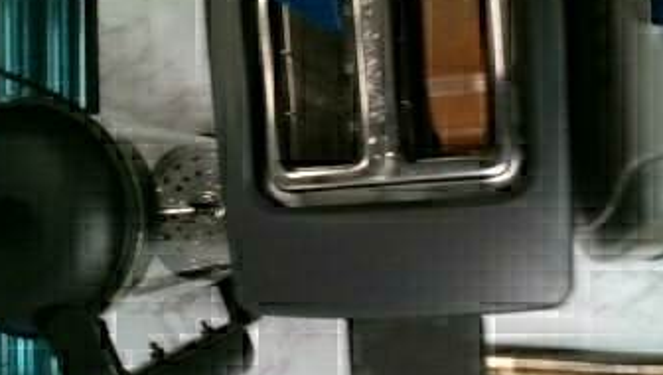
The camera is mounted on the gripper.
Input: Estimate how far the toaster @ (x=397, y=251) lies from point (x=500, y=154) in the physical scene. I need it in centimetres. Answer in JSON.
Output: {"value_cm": 5.2}
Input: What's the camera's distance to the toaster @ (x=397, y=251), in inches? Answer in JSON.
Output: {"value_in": 8.9}
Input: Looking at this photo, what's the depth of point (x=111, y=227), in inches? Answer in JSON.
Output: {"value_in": 9.7}
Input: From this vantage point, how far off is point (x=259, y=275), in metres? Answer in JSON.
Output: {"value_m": 0.239}
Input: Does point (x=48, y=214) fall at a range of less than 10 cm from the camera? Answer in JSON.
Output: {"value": false}
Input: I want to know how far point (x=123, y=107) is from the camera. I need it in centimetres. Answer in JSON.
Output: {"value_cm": 46.5}
